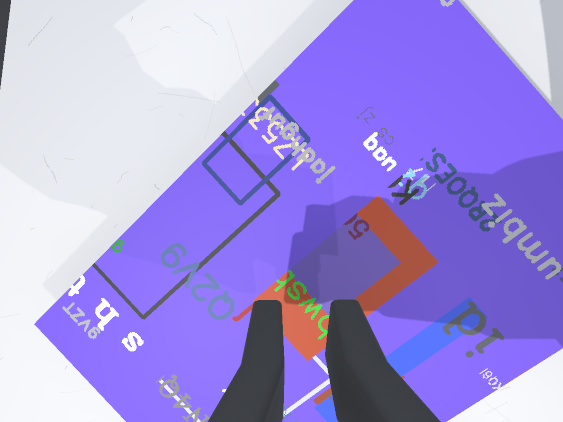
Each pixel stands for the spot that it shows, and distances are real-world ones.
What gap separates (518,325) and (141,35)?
175mm

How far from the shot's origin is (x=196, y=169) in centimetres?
11.6

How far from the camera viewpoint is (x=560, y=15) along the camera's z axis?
11.5 centimetres

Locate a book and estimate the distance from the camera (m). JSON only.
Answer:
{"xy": [350, 207], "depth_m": 0.112}

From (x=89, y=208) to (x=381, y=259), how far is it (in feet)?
0.407

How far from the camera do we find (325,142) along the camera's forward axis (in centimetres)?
11.0

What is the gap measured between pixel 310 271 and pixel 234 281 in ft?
0.093

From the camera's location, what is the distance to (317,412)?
12.4cm

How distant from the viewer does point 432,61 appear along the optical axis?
104mm

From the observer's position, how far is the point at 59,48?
0.133 metres

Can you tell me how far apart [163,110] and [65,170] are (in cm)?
5.3

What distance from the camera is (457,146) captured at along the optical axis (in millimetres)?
106

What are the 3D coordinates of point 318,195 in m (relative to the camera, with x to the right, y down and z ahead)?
(0.013, -0.005, 0.113)

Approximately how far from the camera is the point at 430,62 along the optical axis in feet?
0.341

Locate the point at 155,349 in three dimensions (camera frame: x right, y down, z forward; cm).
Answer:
(-5.0, 5.5, 12.7)
